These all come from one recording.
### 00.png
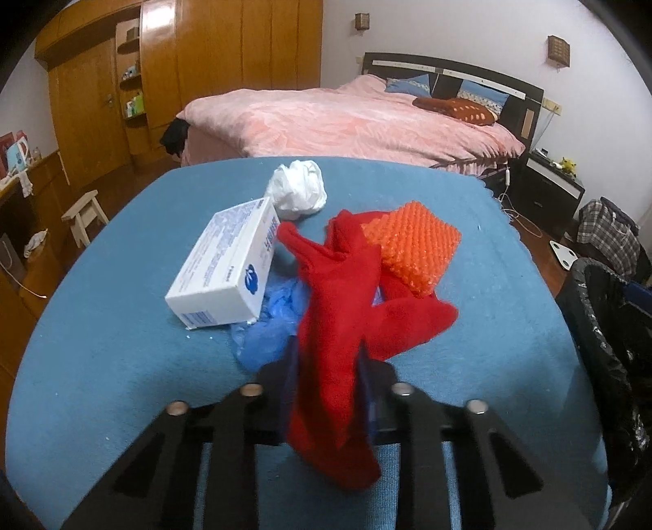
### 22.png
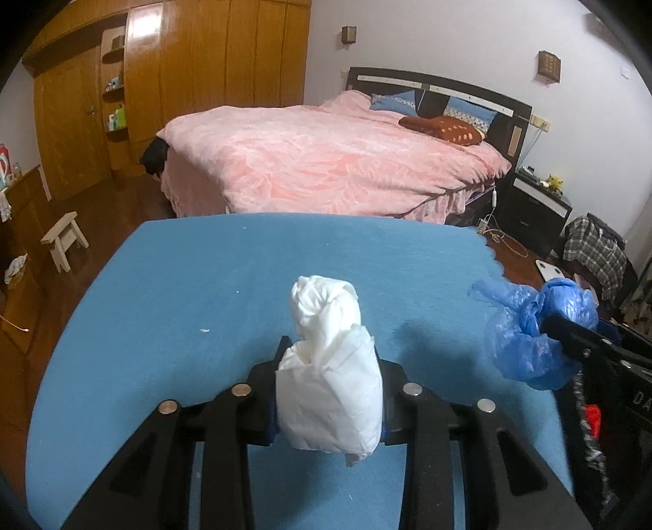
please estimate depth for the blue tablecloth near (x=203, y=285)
roughly 0.252m
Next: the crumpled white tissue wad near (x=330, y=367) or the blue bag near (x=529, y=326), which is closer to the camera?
the crumpled white tissue wad
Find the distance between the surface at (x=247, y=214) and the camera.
roughly 0.367m
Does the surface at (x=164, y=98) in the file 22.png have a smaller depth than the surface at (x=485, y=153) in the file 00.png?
nope
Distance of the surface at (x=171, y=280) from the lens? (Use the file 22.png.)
roughly 0.253m
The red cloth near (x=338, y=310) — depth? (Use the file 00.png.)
roughly 0.104m
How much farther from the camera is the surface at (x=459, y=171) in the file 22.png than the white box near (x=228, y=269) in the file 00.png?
0.712m
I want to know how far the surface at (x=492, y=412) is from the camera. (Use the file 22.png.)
roughly 0.056m
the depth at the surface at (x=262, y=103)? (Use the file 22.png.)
roughly 2.495m
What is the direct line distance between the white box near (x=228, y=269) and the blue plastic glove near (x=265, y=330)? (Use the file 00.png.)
roughly 0.040m
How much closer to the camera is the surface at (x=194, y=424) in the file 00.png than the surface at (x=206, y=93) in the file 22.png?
1.906m
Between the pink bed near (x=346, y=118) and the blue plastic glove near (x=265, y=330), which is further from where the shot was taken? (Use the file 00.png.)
the pink bed
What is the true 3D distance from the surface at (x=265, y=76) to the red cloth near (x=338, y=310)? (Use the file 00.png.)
roughly 3.352m
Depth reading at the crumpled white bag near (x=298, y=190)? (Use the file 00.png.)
roughly 0.203m
